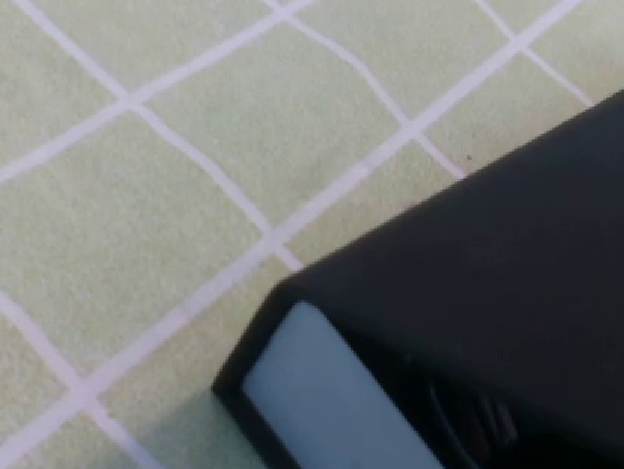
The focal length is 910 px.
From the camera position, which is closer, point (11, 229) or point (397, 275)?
point (397, 275)

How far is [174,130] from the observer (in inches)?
7.02

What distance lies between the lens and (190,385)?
15.1 centimetres

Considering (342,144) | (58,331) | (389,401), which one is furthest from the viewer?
(342,144)

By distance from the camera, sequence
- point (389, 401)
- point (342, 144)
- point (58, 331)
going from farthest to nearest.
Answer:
point (342, 144), point (58, 331), point (389, 401)

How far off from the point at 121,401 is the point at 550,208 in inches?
2.87

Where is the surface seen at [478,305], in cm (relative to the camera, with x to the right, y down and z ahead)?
(2.0, 0.9, 11.3)

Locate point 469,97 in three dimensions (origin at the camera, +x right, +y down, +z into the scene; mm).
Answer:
(36, -32, 215)

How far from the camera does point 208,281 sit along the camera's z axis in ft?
0.53

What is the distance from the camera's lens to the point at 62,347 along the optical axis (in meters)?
0.15

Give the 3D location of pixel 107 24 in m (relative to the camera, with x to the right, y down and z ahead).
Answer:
(-0.042, -0.043, 0.189)

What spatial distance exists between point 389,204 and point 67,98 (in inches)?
2.66

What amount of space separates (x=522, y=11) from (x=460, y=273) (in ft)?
0.46

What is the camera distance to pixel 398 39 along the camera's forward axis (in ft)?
0.71

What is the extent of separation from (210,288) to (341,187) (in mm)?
39

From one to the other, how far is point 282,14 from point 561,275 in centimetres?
11.4

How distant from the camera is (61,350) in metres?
0.14

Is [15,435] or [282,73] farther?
[282,73]

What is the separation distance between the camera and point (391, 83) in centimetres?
20.8

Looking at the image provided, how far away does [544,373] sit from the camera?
0.335 feet

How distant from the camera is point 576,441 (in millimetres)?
98

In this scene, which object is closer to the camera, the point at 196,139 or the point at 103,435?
the point at 103,435

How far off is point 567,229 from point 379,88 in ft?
0.29
